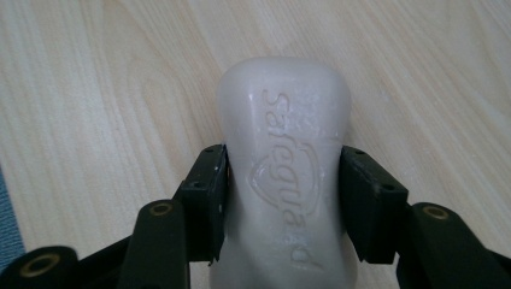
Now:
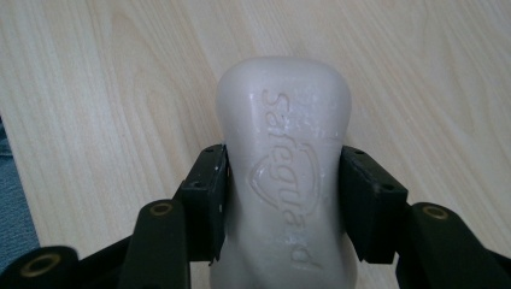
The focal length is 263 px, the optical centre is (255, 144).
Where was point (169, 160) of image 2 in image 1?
[168, 155]
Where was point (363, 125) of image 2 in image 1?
[384, 110]
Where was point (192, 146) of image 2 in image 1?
[193, 138]
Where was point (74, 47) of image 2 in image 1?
[62, 36]
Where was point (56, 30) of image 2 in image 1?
[42, 19]
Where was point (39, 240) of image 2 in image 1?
[24, 246]
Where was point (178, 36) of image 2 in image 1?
[175, 20]
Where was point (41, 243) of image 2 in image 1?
[29, 248]
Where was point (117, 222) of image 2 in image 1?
[112, 225]
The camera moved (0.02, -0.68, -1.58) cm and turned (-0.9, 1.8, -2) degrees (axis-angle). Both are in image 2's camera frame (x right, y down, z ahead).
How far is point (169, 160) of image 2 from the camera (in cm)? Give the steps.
In image 1: (168, 155)
Lens distortion: small
With the camera's turn undone = (168, 155) rotated by (0.9, -1.8, 2) degrees = (159, 148)
Disparity in y = 148 - 160 = -12 px
Pixels from centre = 148 - 144 = 4 px
Depth = (focal length · move down - pixels from centre · move ahead) / disparity = (263 · (-0.68) - 4 · (-1.58)) / (-12) = (-178.84 - (-6.32)) / (-12) = -172.52 / (-12) = 14.4 cm
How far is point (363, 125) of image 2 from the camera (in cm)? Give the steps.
In image 1: (384, 110)
Lens distortion: small
With the camera's turn undone = (384, 110) rotated by (0.9, -1.8, 2) degrees = (375, 111)
Disparity in y = 111 - 125 = -14 px
Pixels from centre = 111 - 144 = -33 px
Depth = (focal length · move down - pixels from centre · move ahead) / disparity = (263 · (-0.68) - (-33) · (-1.58)) / (-14) = (-178.84 - 52.14) / (-14) = -230.98 / (-14) = 16.5 cm
